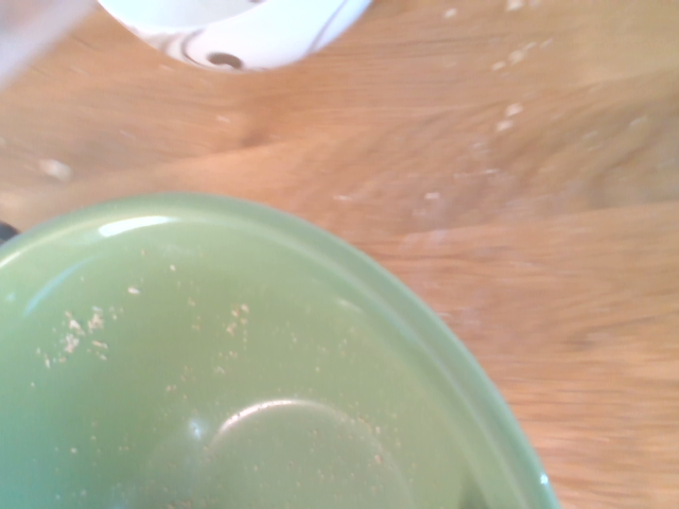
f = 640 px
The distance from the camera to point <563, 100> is 25.4 cm.
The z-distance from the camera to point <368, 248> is 26.7 cm.
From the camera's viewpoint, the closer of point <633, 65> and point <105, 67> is point <633, 65>.
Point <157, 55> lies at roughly 32.8 cm from the camera.
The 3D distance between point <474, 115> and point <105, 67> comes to 19.3 cm.
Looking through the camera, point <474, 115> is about 26.5 cm away.
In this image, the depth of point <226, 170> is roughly 30.0 cm.
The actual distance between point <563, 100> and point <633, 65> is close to 2.8 cm.
